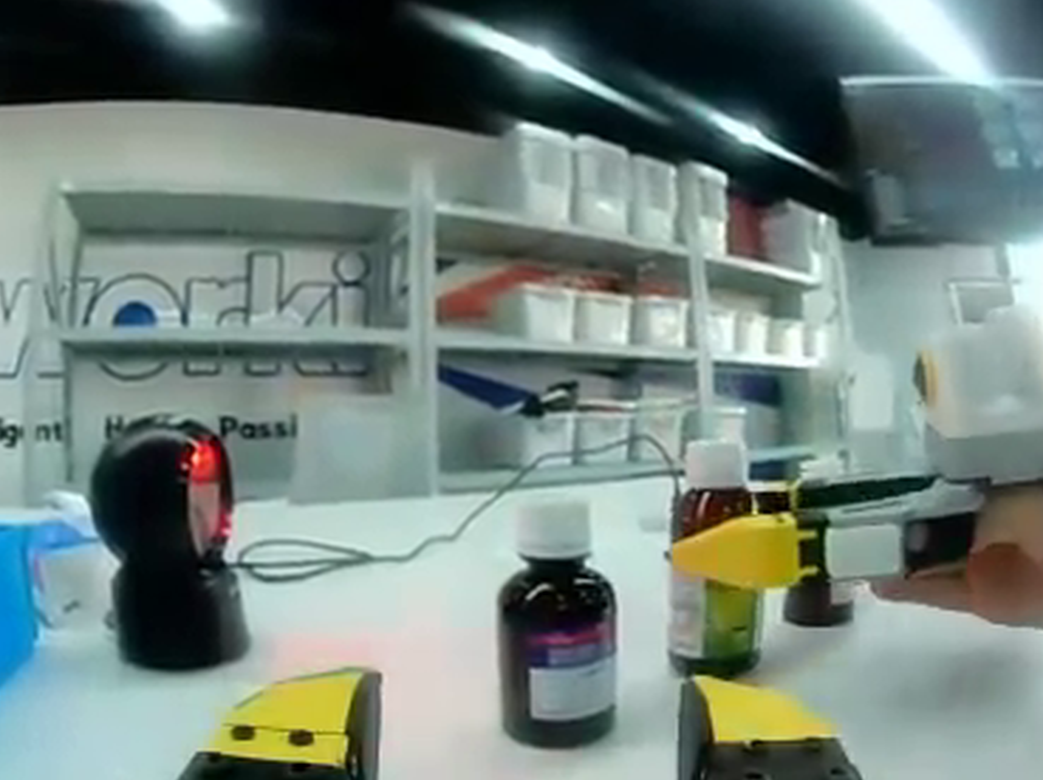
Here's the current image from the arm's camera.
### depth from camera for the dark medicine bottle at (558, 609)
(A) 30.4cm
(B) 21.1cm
(B)

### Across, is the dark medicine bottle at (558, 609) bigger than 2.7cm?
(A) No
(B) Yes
(B)

